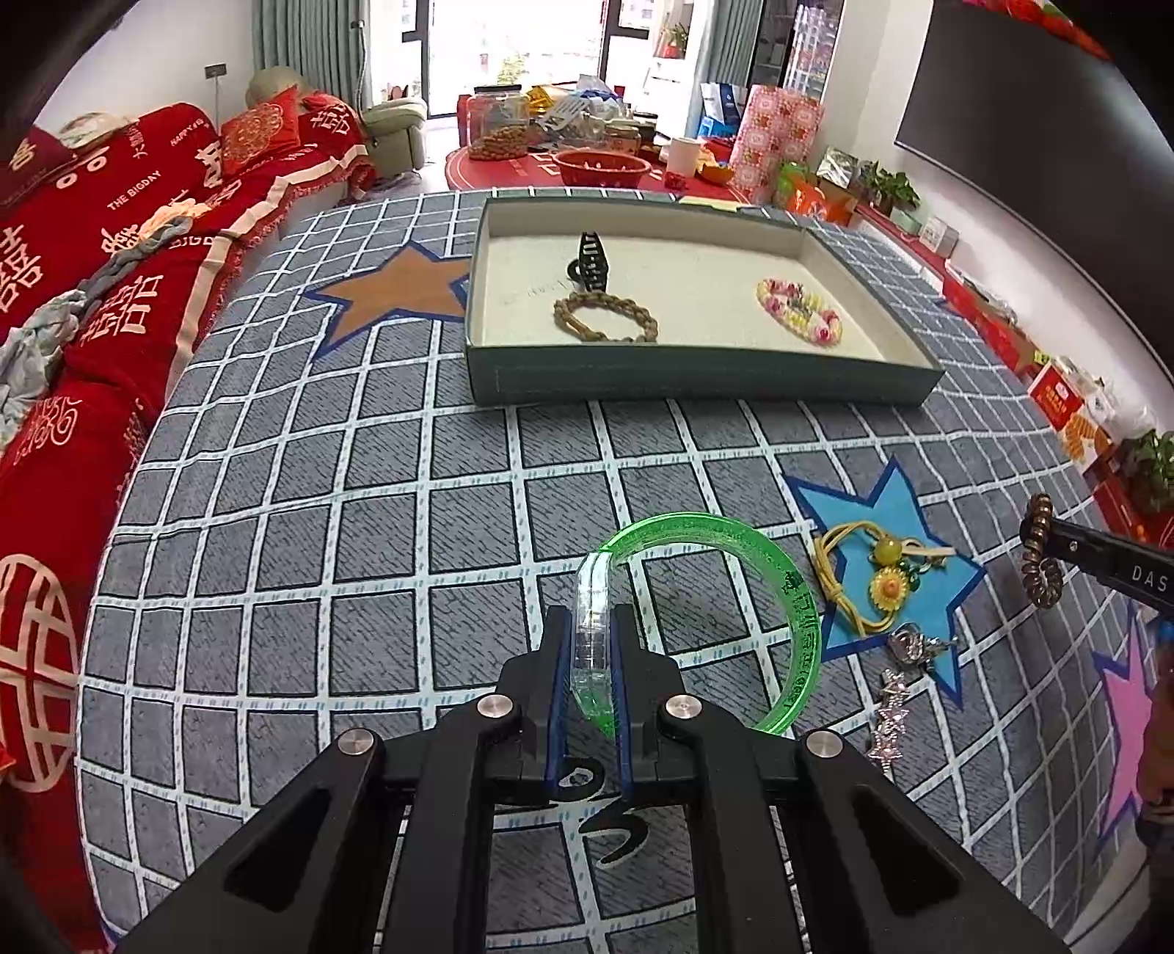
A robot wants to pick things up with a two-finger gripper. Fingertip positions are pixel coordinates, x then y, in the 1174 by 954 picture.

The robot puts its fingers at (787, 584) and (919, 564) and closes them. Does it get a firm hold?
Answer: Yes

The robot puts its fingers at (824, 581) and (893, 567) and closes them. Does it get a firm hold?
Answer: No

